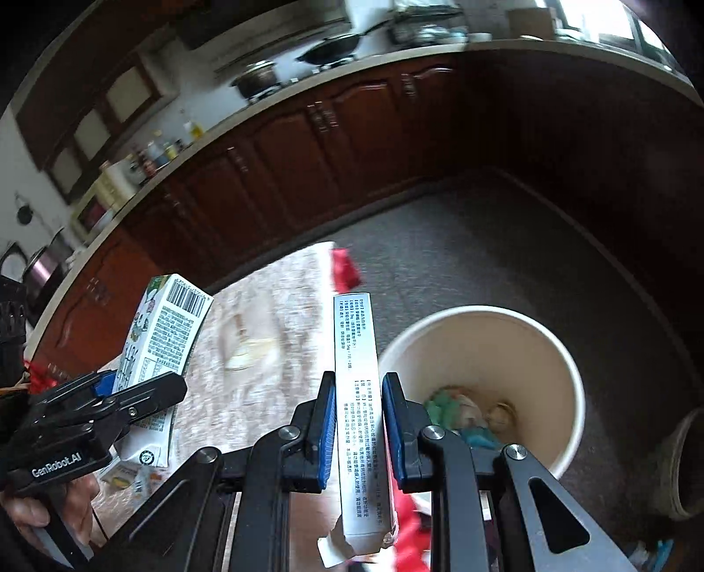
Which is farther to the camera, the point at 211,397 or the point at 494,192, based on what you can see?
the point at 494,192

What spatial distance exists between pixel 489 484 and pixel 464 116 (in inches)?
59.33

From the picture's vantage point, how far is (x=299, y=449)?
0.261ft

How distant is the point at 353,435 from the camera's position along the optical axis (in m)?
0.10

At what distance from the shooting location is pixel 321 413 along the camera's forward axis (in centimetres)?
9.4

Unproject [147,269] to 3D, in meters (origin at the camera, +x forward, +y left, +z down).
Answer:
(1.176, 1.153, -0.244)

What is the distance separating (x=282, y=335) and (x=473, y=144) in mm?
1440

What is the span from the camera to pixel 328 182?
47.40 inches

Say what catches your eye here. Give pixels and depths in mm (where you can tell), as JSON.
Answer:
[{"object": "paper bucket", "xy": [568, 365], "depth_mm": 247}, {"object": "slim white medicine box", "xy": [359, 409], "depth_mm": 107}, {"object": "red wrapper", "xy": [346, 266]}]

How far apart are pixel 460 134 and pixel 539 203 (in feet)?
1.74

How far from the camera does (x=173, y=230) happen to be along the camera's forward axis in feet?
3.78

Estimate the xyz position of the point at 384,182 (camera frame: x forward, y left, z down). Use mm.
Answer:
(1255, -149, -660)

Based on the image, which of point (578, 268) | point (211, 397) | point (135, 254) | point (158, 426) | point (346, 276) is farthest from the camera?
point (135, 254)

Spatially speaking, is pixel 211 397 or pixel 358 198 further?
pixel 358 198

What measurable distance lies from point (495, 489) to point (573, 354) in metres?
0.82

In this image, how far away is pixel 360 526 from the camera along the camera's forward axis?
7.6 cm

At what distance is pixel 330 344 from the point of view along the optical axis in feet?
0.89

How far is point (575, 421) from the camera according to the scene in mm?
207
